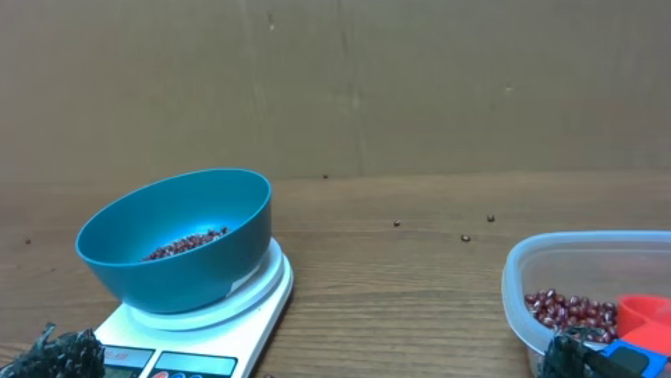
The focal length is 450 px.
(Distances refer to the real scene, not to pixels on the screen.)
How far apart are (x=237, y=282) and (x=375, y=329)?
0.388 ft

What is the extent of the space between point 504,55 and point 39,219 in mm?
709

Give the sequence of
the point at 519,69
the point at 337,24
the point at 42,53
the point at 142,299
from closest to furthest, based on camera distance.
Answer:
the point at 142,299 → the point at 519,69 → the point at 337,24 → the point at 42,53

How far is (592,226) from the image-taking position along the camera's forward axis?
457mm

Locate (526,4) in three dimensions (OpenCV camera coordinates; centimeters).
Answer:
(21.2, -20.4, 50.6)

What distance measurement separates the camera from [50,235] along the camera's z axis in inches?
24.99

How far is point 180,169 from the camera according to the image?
74.3 centimetres

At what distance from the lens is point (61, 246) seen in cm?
59.6

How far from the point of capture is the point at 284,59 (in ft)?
2.003

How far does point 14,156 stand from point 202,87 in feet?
1.510

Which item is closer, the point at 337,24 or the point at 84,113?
the point at 337,24

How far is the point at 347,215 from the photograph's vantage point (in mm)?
556

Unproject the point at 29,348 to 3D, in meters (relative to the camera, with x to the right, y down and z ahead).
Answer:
(-0.284, 0.148, 0.409)

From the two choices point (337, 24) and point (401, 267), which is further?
point (337, 24)

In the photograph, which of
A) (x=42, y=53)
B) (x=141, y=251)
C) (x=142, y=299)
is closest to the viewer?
(x=142, y=299)

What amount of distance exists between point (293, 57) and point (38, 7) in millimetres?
421

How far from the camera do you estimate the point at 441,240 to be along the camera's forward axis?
473 millimetres

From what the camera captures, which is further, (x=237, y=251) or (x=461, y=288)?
(x=461, y=288)

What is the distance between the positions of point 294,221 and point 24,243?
392 mm

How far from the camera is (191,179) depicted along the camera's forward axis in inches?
18.13

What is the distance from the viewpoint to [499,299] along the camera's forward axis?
0.381 metres

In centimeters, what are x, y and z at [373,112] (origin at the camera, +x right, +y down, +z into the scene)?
(5.1, -10.2, 60.9)

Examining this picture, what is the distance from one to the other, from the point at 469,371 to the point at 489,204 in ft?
0.832
